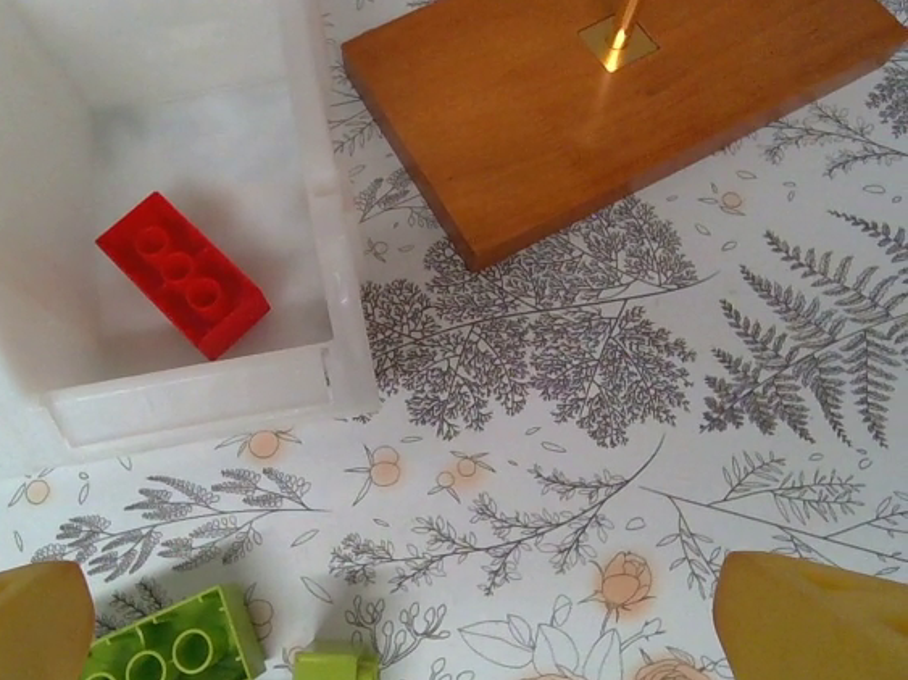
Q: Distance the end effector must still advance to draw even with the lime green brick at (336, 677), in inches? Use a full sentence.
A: The approach depth from the fingertips to the lime green brick at (336, 677) is about 2.3 inches.
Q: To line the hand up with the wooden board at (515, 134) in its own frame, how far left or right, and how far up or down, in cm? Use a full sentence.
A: To line the gripper up with the wooden board at (515, 134) in its own frame, it should move 4.9 centimeters to the right and 4.3 centimeters up.
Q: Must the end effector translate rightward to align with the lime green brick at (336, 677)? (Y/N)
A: N.
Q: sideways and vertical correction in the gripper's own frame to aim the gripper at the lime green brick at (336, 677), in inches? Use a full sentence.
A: To center the lime green brick at (336, 677) on the tool axis, the gripper moves 0.7 inches to the left and 3.7 inches down.
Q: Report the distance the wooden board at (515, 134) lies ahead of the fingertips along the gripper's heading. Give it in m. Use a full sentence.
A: The forward distance from the fingertips along the approach axis to the wooden board at (515, 134) is 0.202 meters.
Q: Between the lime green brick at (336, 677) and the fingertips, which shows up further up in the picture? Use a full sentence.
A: In the picture, the fingertips appear further up.
